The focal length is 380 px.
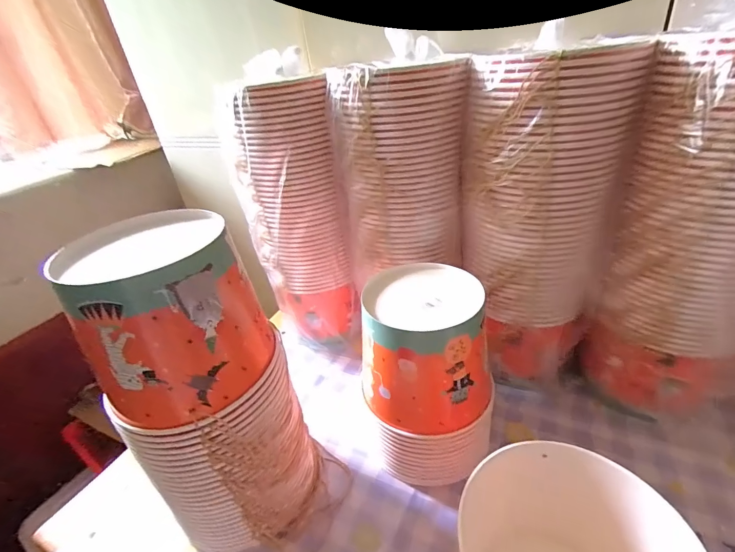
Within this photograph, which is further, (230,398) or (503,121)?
(503,121)

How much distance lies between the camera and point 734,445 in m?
0.439

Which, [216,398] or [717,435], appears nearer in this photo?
[216,398]

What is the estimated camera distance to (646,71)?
350 mm

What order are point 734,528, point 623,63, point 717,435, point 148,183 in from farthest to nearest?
1. point 148,183
2. point 717,435
3. point 734,528
4. point 623,63

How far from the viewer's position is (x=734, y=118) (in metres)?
0.300

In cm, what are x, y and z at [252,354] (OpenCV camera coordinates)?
(-10.3, 7.0, 33.6)

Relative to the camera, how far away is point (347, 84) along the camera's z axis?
416mm

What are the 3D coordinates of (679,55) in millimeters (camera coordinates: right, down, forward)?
(269, -190, 324)

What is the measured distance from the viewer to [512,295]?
1.474 ft

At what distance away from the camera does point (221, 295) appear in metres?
0.300

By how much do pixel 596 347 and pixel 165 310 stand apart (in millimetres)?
483

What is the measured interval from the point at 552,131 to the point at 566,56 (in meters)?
0.062

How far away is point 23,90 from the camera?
1252 millimetres

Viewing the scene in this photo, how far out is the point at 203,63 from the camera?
1.058 metres

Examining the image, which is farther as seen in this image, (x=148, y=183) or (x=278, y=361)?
(x=148, y=183)

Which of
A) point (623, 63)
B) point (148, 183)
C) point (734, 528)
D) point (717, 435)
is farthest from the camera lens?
point (148, 183)

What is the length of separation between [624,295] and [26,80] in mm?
1783

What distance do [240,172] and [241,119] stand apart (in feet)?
0.244

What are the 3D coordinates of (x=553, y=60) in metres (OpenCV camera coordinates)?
(0.165, -0.191, 0.334)

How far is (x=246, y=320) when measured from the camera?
0.330m

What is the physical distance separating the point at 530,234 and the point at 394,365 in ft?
0.665

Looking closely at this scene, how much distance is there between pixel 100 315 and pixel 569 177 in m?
0.431
